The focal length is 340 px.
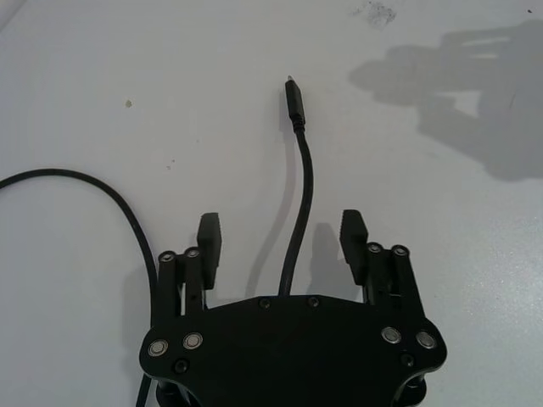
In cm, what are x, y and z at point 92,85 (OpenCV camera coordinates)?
(-14.6, -9.8, 27.0)

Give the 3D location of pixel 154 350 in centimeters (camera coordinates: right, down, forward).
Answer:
(-3.4, 4.3, 9.8)

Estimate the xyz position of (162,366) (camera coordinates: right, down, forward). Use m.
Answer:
(-0.031, 0.046, 0.094)

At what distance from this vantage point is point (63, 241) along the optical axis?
22.6cm

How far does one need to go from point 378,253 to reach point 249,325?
0.072 metres

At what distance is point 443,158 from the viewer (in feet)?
0.733

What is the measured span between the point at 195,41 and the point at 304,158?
0.152m

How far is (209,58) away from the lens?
10.63 inches

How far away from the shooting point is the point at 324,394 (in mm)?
86

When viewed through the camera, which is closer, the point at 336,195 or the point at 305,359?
the point at 305,359

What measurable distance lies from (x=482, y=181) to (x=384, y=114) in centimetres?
7.8

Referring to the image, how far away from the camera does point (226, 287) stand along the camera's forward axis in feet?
0.672

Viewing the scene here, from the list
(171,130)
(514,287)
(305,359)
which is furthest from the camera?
(171,130)

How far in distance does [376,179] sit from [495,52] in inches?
5.69

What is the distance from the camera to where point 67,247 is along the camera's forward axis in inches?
8.83

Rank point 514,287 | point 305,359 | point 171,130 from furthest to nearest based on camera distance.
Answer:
point 171,130 → point 514,287 → point 305,359

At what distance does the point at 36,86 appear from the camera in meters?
0.274

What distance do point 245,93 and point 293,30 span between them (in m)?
0.072

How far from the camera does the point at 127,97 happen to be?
26.3cm

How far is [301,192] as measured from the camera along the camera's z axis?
0.729 feet

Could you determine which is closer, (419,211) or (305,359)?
(305,359)

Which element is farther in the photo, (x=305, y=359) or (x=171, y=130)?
(x=171, y=130)

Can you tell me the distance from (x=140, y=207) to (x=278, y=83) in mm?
137
